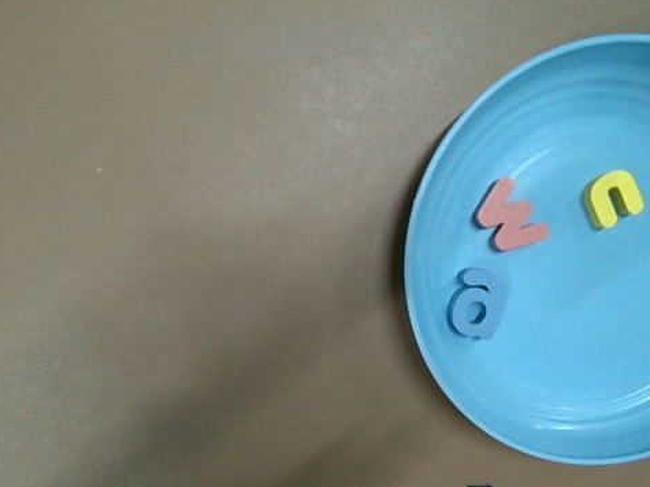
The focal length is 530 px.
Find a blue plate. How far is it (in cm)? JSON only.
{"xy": [639, 326], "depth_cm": 26.6}
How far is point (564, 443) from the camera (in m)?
0.26
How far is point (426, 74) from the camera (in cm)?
24.4
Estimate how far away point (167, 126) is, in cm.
23.9
